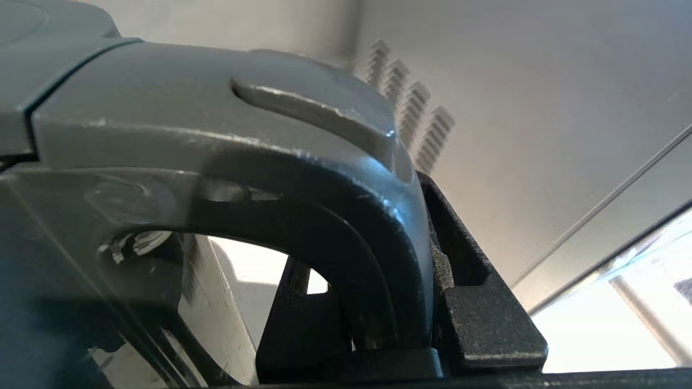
### Work out how far the spot at <595, 35> is from the spot at <660, 117>.
1: 3 cm 2: 5 cm 3: 8 cm
2

### Work out how far the spot at <675, 106> is from the spot at <432, 165>.
1: 18 cm 2: 28 cm
1

### Work out how far the spot at <583, 161> is from the spot at <527, 98>.
1: 21 cm 2: 3 cm 3: 5 cm 4: 10 cm
3

### Depth of the spot at <660, 117> from the viewer?
1: 5 cm 2: 9 cm 3: 3 cm 4: 16 cm
4

### Depth of the spot at <527, 98> from the viewer?
1: 22 cm 2: 11 cm
1

### Do you think the spot at <675, 106> or the spot at <432, 165> is closer to the camera?
1: the spot at <432, 165> 2: the spot at <675, 106>
2

### Depth to the spot at <595, 35>, please.
1: 18 cm 2: 30 cm
1

